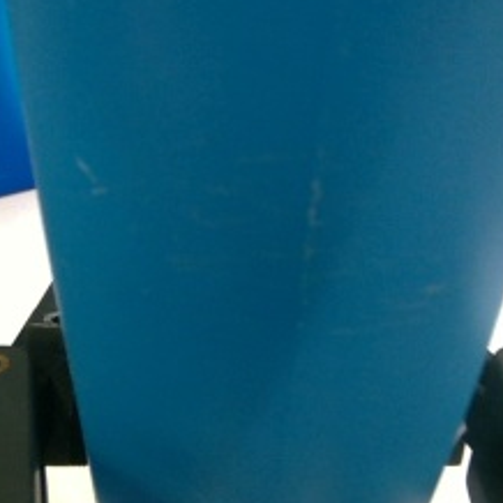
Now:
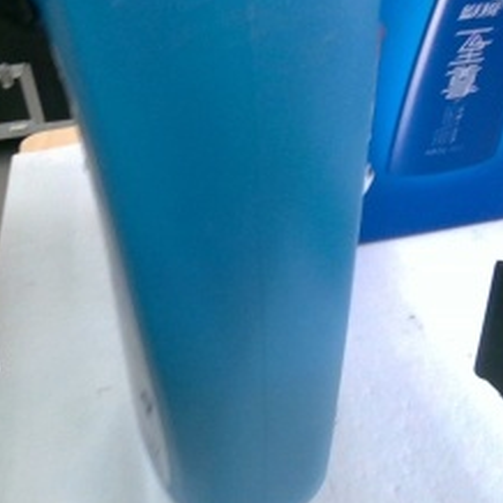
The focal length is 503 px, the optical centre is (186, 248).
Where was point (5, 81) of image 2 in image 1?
out of view
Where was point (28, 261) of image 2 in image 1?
out of view
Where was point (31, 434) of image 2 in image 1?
out of view
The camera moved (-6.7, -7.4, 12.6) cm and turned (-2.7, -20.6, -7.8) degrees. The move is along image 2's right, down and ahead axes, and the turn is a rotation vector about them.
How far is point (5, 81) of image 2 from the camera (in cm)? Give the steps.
In image 1: out of view, so can't triangulate
Estimated depth ≈ 165.7 cm
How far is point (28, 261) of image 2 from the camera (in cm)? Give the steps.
In image 1: out of view, so can't triangulate
Estimated depth ≈ 31.9 cm
